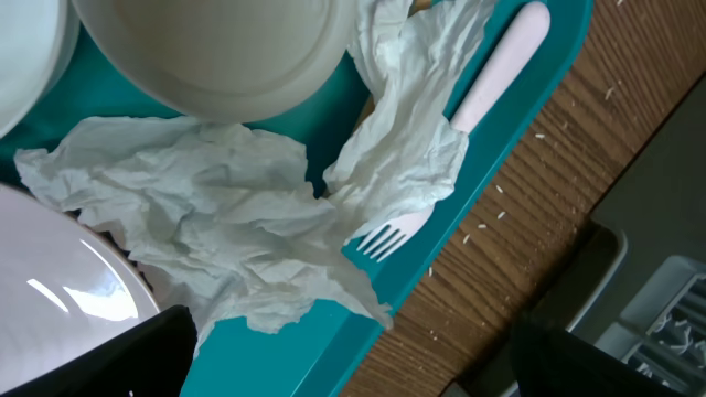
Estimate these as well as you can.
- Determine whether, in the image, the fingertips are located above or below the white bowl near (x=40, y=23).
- Below
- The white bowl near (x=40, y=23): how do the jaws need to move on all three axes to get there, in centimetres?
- Left: 10.7 centimeters, then up: 7.3 centimeters, then forward: 6.5 centimeters
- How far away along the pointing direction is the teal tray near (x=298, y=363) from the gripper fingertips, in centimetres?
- 7.7 centimeters
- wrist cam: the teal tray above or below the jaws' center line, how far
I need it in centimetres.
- Down: 10.8 centimeters
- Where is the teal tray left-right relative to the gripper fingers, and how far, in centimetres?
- Left: 3.2 centimeters
